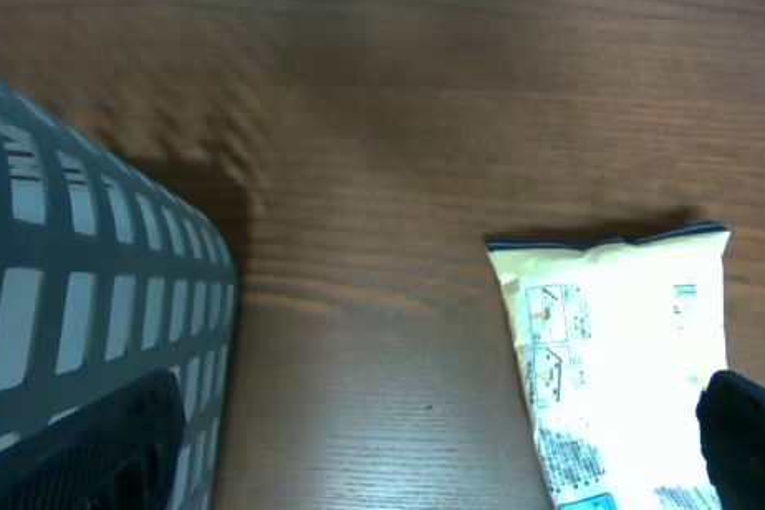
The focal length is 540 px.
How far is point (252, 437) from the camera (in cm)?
31.5
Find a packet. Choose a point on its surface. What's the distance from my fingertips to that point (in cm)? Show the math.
Where the fingertips would meet: pixel (431, 403), depth ≈ 9.5 cm
Packet: pixel (615, 303), depth ≈ 28.7 cm
Forward = object depth - fingertip depth = 28.7 - 9.5 = 19.2 cm
Right of the fingertips ≈ 9.6 cm
Down from the fingertips ≈ 1.5 cm
Straight-line distance = √(forward² + right² + down²) = √(19.2² + 9.6² + 1.5²) = 21.5 cm
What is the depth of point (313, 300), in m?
0.326
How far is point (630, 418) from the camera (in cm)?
28.5
